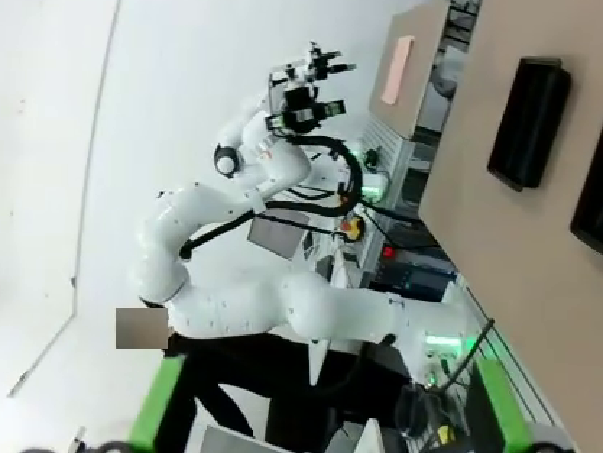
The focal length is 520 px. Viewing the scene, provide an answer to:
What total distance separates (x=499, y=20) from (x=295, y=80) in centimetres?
42.4

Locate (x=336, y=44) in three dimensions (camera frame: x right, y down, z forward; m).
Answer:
(0.234, -1.267, 3.436)

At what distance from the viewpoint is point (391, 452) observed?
1.265 metres

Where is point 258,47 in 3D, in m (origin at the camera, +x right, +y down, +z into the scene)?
(-0.304, -1.227, 3.391)

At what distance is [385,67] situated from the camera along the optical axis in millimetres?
2770

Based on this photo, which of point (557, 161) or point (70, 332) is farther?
point (70, 332)

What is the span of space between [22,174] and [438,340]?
3.436m

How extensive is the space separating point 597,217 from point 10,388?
3.181m

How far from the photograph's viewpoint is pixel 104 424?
8.850 ft

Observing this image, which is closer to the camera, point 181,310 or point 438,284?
point 181,310

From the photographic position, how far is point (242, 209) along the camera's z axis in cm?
109.6

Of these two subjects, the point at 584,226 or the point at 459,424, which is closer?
the point at 584,226

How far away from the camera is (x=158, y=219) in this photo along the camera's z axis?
98.3cm

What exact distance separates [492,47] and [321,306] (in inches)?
24.30

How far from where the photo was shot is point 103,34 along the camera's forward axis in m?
3.242

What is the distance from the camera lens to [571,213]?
56.4 centimetres

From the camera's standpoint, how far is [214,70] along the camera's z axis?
3408 millimetres
